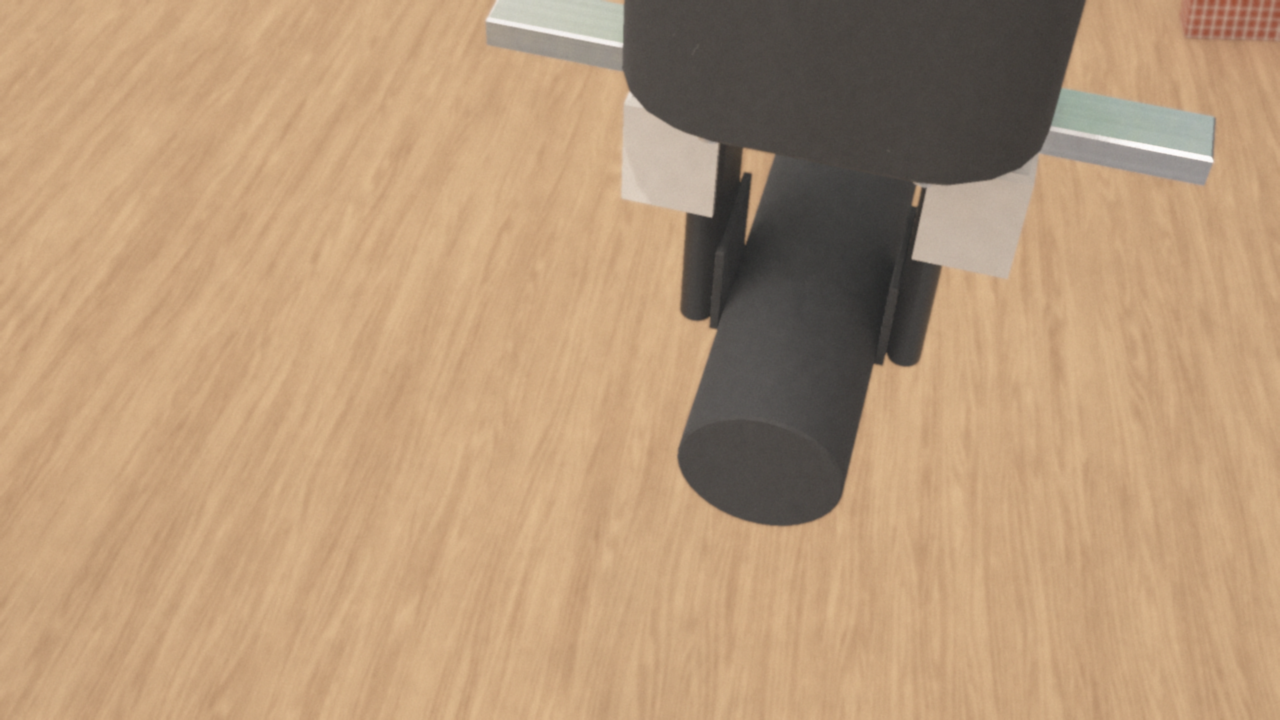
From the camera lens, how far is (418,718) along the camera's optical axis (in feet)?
5.410

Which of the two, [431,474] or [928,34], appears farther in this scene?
[431,474]

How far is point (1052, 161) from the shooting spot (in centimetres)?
247.8

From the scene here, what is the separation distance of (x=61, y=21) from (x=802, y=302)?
2.988 metres

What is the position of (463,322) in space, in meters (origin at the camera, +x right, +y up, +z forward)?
(-0.236, 0.050, 2.197)

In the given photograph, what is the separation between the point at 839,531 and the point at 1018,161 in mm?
1624

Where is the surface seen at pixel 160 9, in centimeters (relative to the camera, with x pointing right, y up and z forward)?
(-88.7, 64.8, 303.3)

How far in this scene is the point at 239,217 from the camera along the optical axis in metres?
2.434

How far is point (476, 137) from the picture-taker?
2.602 metres

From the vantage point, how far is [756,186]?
8.042 ft

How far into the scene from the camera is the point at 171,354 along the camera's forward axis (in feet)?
7.096

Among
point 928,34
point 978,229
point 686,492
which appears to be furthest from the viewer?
point 686,492

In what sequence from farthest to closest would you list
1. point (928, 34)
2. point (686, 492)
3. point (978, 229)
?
point (686, 492)
point (978, 229)
point (928, 34)

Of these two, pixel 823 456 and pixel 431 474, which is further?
pixel 431 474

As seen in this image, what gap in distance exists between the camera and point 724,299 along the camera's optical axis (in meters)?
0.307

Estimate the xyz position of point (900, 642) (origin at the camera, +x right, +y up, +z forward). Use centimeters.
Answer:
(27.1, -29.4, 170.8)

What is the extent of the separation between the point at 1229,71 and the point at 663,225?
3.354ft

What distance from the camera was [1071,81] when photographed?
2680 mm

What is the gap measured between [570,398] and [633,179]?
5.831 feet

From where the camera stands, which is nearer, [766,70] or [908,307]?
[766,70]

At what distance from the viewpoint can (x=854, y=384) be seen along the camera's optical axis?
28.9cm

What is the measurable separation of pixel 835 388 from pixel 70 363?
2.028 m

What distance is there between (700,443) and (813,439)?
2.0cm
